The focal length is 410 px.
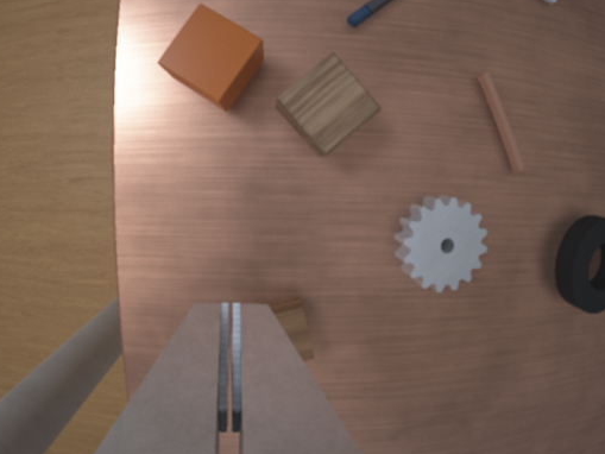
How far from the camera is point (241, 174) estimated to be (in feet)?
0.700

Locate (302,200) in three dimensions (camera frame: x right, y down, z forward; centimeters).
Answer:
(0.0, -1.4, 21.8)

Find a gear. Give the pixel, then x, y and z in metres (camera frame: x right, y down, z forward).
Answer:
[429, 238], at (0.068, 0.006, 0.210)

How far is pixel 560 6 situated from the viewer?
215 mm

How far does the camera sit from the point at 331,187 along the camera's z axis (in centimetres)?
21.9

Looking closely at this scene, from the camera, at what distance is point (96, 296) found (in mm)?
971

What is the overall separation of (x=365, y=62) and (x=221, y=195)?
0.108 meters

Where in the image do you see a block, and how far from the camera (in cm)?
[213, 57], 17.0 cm

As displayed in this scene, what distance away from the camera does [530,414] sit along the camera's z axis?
25.6 centimetres

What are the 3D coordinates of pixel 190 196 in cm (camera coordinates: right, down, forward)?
(-6.0, -1.6, 21.3)

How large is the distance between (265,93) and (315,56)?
3.5cm

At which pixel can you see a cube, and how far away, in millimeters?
[327, 105], 178 millimeters

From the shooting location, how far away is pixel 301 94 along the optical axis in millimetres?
177

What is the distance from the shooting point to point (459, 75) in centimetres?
21.6

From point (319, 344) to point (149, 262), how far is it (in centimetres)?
10.9

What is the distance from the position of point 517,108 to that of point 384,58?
9.0cm

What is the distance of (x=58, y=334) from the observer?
97.7cm
